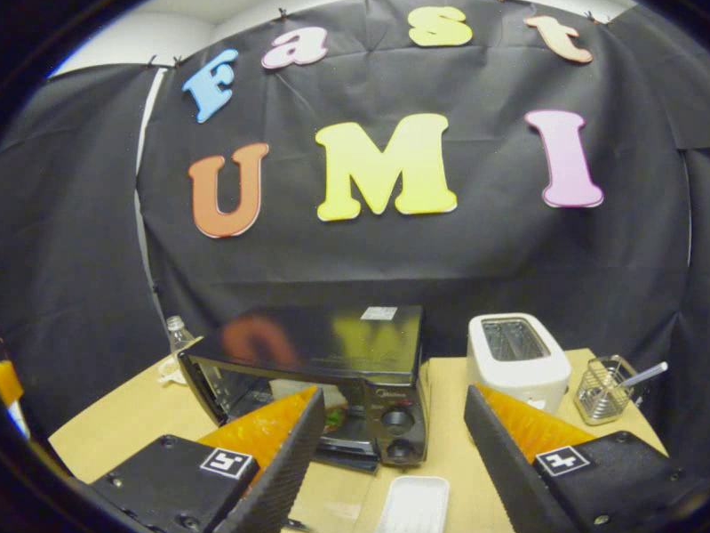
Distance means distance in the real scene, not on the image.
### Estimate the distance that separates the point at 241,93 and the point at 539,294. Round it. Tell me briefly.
About 110 cm.

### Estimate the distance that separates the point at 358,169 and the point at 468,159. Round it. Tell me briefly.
About 27 cm.

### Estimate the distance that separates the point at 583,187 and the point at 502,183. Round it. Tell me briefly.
About 21 cm.

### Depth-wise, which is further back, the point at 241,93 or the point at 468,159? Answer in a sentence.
The point at 241,93 is further away.

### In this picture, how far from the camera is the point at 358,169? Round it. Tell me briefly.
Close to 69 cm.

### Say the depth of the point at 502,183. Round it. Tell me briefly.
Estimated at 57 cm.

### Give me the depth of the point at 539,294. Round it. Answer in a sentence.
I'd estimate 56 cm.

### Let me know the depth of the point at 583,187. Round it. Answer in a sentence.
The camera is 48 cm from the point at 583,187.

